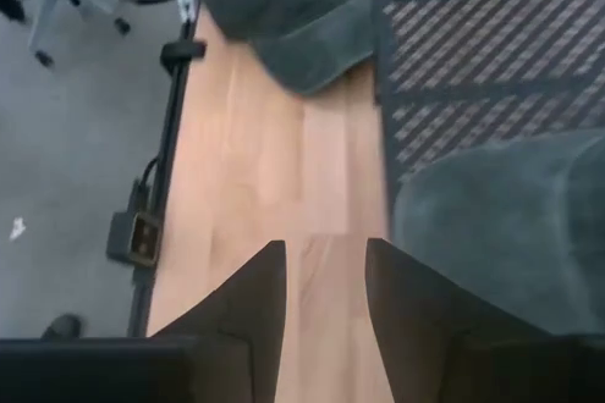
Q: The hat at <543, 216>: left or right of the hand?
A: Right.
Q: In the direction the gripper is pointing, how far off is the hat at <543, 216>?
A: 0.075 metres.
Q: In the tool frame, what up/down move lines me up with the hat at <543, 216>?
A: 0.023 metres down.
